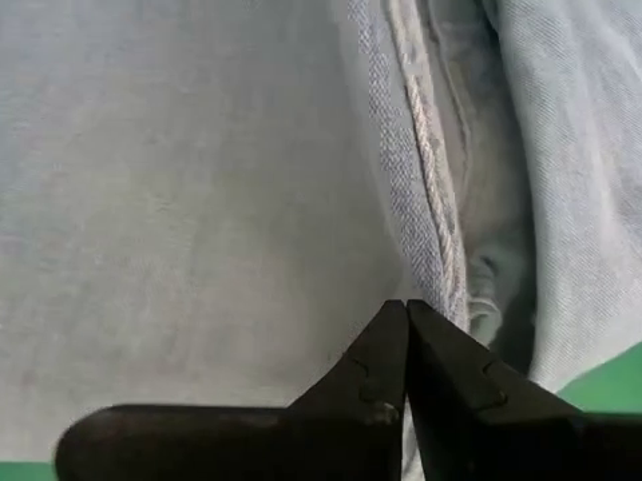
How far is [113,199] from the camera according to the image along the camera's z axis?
0.156 meters

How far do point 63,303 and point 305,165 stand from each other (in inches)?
3.72

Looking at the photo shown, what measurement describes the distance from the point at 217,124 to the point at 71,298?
0.254 ft

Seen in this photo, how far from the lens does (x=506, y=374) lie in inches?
2.56

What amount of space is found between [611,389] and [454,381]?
0.596 feet

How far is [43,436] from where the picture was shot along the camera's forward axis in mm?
148

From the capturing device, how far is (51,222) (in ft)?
0.502

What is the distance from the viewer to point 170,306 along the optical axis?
154mm

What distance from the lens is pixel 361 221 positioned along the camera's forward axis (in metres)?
0.155

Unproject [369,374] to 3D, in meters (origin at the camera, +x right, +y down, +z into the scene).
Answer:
(0.008, 0.021, 0.066)

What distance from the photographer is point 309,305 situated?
0.506 feet

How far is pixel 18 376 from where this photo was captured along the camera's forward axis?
14.8 centimetres

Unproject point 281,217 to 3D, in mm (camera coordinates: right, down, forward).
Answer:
(-14, -8, 156)

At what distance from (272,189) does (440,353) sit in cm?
9.9

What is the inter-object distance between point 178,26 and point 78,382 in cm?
13.0

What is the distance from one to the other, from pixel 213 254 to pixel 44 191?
0.060m

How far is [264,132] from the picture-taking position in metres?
0.158

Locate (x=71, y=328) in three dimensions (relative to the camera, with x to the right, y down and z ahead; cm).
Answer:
(-8.3, 2.9, 15.0)
